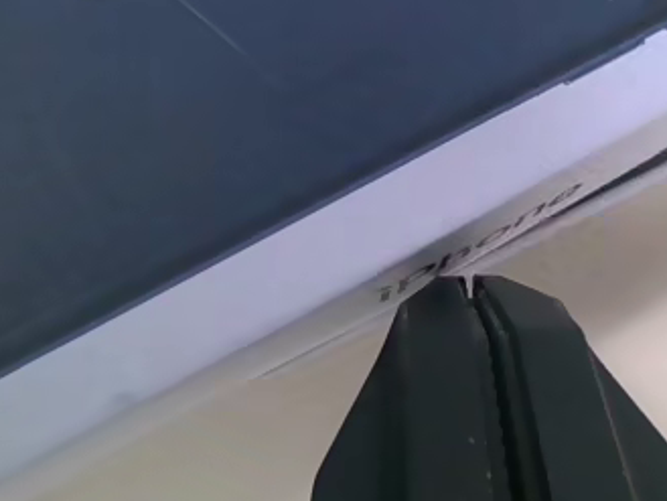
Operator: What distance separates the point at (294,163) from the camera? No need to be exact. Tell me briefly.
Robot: The point at (294,163) lies at roughly 9cm from the camera.
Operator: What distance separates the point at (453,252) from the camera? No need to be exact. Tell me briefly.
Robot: The point at (453,252) lies at roughly 9cm from the camera.
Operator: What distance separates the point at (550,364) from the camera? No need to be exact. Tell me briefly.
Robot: The point at (550,364) lies at roughly 7cm from the camera.
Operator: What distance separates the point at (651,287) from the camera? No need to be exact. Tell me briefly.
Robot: The point at (651,287) lies at roughly 13cm from the camera.
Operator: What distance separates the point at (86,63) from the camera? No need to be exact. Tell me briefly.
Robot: The point at (86,63) lies at roughly 9cm from the camera.
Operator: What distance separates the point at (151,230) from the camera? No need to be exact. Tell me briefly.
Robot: The point at (151,230) lies at roughly 9cm from the camera.
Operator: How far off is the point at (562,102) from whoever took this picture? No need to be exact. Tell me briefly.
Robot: In this image, the depth of the point at (562,102) is roughly 8cm.
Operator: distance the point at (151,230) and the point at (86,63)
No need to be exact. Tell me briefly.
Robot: The Euclidean distance from the point at (151,230) to the point at (86,63) measures 2cm.
